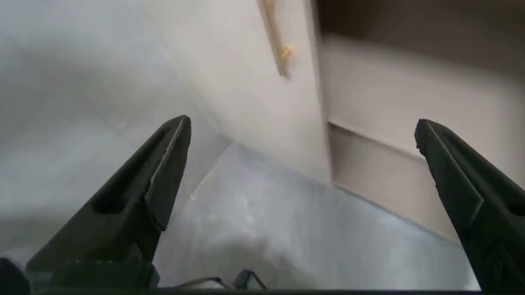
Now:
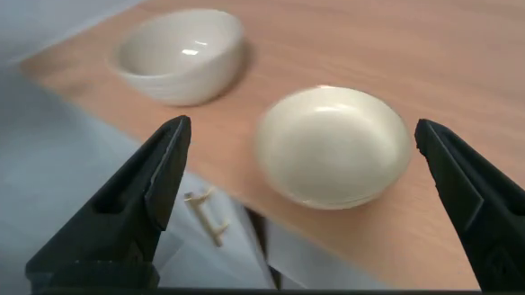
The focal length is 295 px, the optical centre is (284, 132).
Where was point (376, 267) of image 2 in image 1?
out of view
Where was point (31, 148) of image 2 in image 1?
[97, 14]
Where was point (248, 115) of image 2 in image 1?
out of view
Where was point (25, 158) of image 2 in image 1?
[92, 25]
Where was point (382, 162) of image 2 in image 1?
out of view
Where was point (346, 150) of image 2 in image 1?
out of view
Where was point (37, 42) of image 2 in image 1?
out of view
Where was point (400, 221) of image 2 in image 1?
out of view
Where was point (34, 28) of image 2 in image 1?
out of view
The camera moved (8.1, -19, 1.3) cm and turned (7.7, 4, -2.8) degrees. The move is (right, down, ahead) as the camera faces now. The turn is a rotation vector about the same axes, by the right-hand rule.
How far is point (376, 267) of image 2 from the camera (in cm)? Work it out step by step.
Match in image 1: out of view, so can't triangulate
Depth ≈ 21.3 cm
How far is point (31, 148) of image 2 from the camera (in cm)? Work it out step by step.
Match in image 1: (97, 14)
Lens distortion: small
Corrected for the turn = (97, 14) rotated by (-7.7, -4, 2.8) degrees = (82, 44)
Parallax in y = 44 − 148 = -104 px
Pixels from centre = 44 − 132 = -88 px
Depth = (focal length × move down − pixels from centre × move ahead) / parallax = (295 × (-19) − (-88) × 1.3) / (-104) = (-5605 − (-114.4)) / (-104) = -5490.6 / (-104) = 52.8 cm
